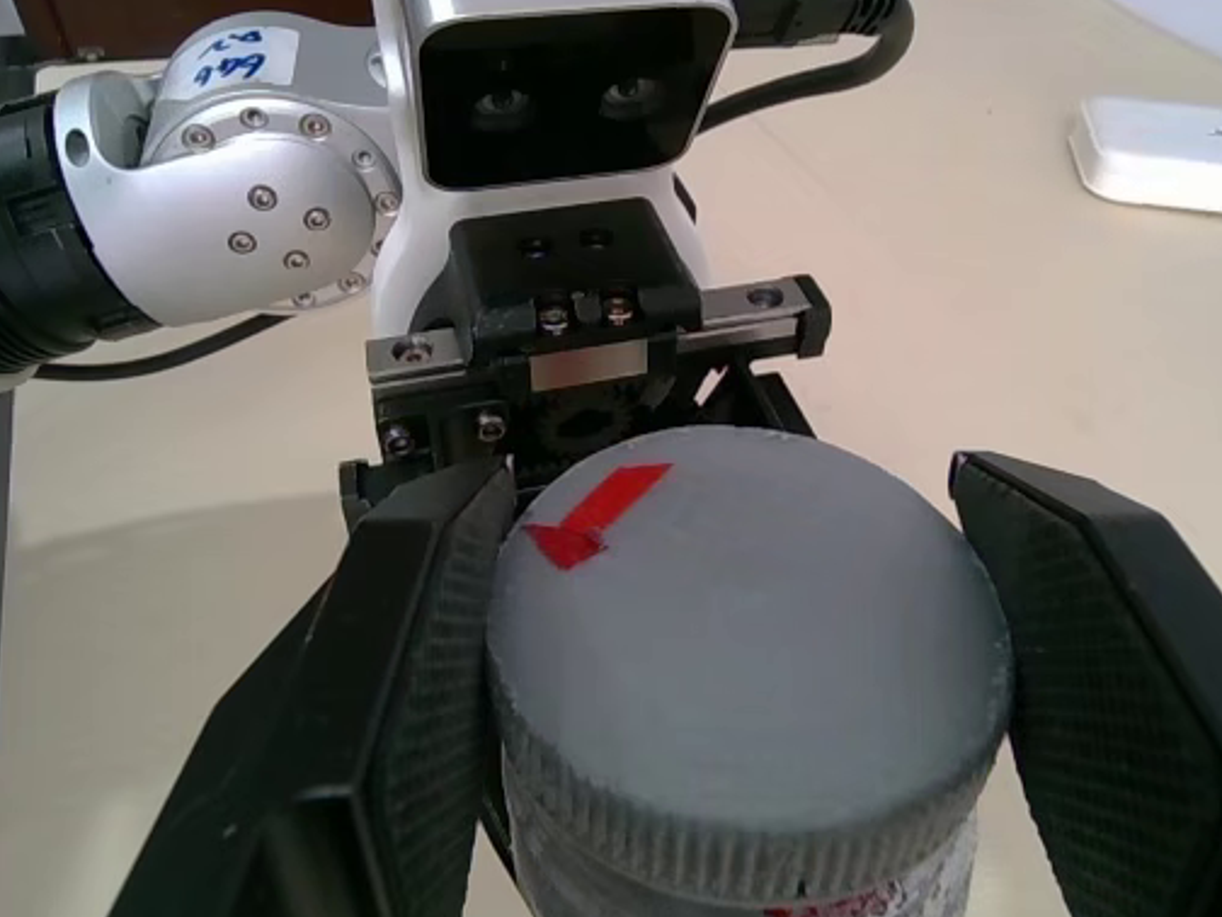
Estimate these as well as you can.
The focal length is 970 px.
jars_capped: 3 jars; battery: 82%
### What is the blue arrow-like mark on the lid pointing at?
The mark is red, not blue.

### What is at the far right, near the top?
A white rounded-edge object

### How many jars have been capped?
3 jars have been capped.

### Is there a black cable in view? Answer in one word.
Yes

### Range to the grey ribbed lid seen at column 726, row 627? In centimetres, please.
8.4

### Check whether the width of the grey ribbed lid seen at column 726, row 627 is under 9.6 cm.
yes

